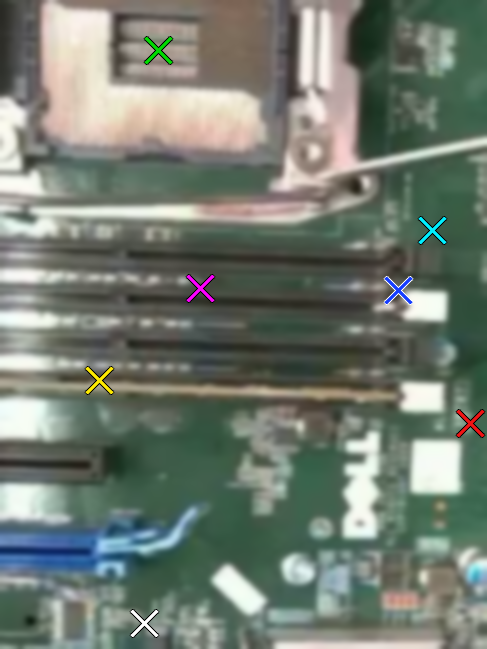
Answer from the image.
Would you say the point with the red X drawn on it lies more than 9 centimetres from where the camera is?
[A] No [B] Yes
[B] Yes
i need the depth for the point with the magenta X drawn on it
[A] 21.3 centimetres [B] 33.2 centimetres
[A] 21.3 centimetres
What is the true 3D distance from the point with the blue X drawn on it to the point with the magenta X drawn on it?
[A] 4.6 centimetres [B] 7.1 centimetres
[A] 4.6 centimetres
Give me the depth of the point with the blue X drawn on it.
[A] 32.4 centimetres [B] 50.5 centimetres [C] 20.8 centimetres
[C] 20.8 centimetres
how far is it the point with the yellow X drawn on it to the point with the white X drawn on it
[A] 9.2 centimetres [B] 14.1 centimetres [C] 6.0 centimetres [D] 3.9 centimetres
[C] 6.0 centimetres
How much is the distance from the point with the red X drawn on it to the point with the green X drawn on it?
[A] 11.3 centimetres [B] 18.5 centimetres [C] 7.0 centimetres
[A] 11.3 centimetres
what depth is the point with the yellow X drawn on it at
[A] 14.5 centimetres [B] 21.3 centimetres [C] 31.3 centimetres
[B] 21.3 centimetres
